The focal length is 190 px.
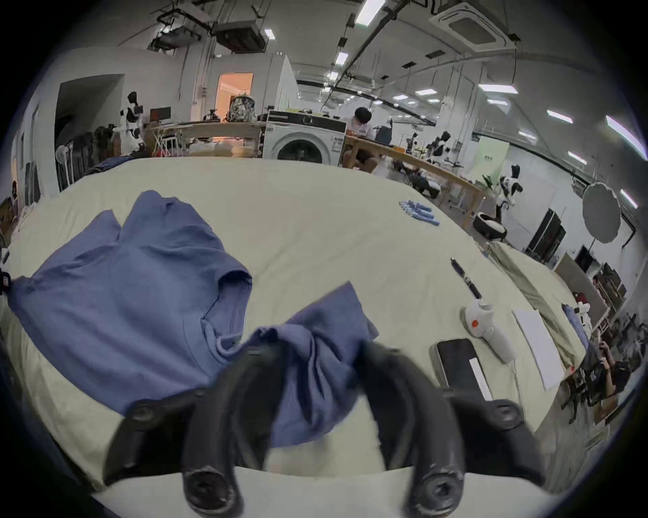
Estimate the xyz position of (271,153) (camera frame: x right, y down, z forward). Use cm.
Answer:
(-40.4, -81.4, 130.6)

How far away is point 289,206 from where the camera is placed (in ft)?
1.475

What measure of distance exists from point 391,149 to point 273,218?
1.405 meters

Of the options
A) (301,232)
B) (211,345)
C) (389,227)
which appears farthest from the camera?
(389,227)

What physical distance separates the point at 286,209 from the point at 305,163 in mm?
596

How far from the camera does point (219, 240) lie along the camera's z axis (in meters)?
0.297

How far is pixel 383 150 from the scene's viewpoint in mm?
1352

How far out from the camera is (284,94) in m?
5.121

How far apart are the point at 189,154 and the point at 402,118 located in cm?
809.3

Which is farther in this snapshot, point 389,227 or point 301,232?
point 389,227

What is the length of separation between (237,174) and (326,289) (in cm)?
56.6

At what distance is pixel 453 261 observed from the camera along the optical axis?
15.79 inches

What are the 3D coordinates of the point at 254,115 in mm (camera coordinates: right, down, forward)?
(-632, -1313, 1357)

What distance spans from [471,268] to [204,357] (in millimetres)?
570

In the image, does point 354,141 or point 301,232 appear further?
point 354,141

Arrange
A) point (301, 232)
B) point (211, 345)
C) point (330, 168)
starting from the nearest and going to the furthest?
point (211, 345), point (301, 232), point (330, 168)

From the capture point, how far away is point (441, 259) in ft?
1.327

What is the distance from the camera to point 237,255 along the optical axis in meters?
0.285

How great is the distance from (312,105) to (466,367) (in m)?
8.566

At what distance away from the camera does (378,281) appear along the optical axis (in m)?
0.302

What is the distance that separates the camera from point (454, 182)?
1536mm

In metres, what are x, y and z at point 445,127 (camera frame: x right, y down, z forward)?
(3.961, -4.288, 4.462)
